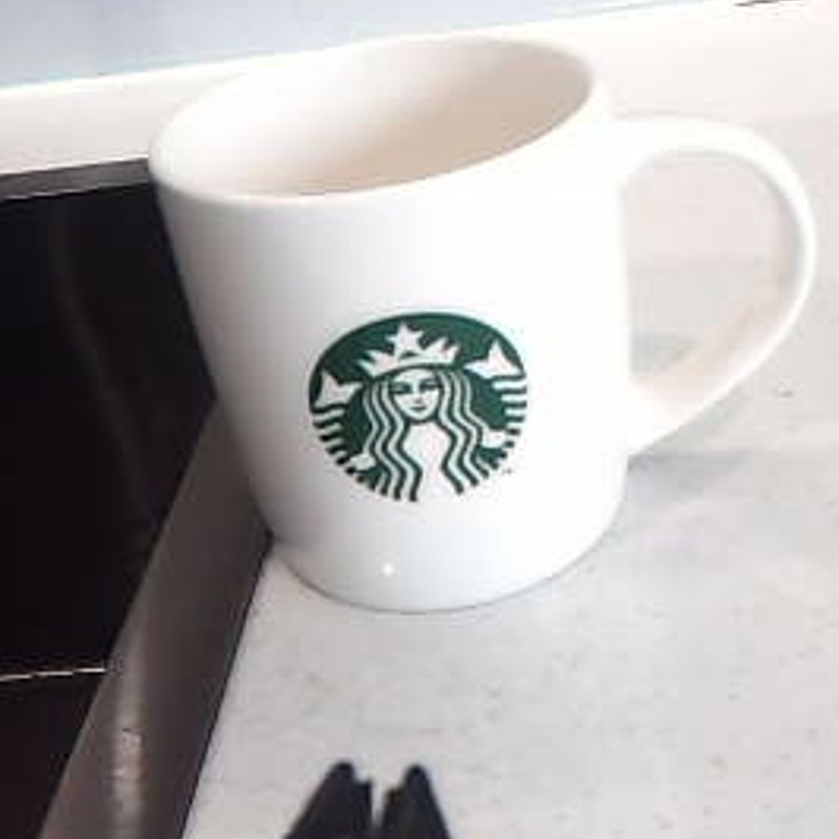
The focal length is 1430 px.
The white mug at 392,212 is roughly 118mm across.
